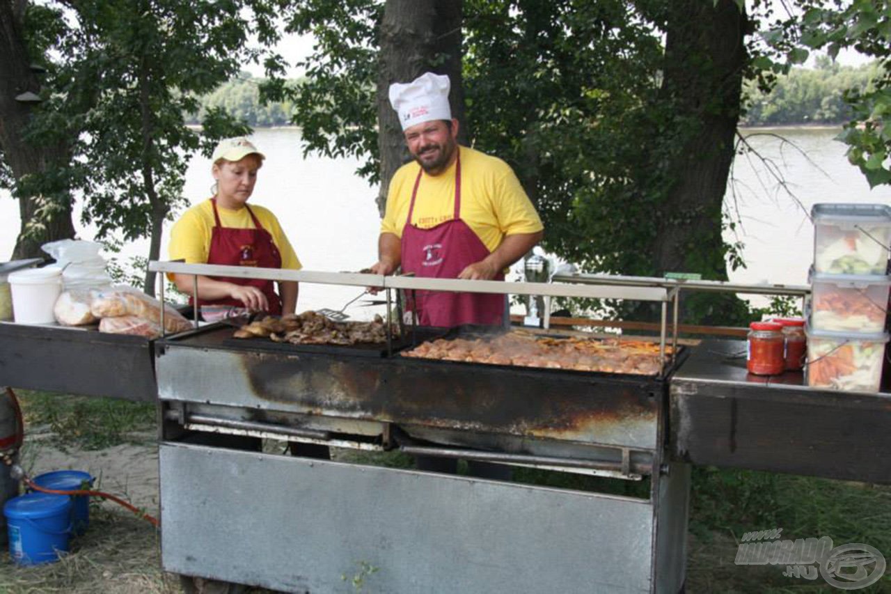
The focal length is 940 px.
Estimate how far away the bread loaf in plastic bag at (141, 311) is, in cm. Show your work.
Endpoints: (90, 311), (188, 320)
True size ≈ 35.4 cm
Size in pixels = √((188 − 90)² + (320 − 311)²) = 98 px
Depth = focal length × true size ÷ size in pixels = 940 × 35.4 ÷ 98 = 339.6 cm
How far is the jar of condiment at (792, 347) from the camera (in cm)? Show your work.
Endpoints: (786, 317), (798, 371)
True size ≈ 15.4 cm
Size in pixels = √((798 − 786)² + (371 − 317)²) = 55 px
Depth = focal length × true size ÷ size in pixels = 940 × 15.4 ÷ 55 = 263.2 cm
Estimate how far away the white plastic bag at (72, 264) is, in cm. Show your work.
Endpoints: (41, 248), (102, 248)
True size ≈ 23.5 cm
Size in pixels = 102 − 41 = 61 px
Depth = focal length × true size ÷ size in pixels = 940 × 23.5 ÷ 61 = 362.1 cm
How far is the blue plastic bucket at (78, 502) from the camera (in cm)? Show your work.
Endpoints: (74, 469), (74, 535)
True size ≈ 27.8 cm
Size in pixels = 535 − 469 = 66 px
Depth = focal length × true size ÷ size in pixels = 940 × 27.8 ÷ 66 = 395.9 cm
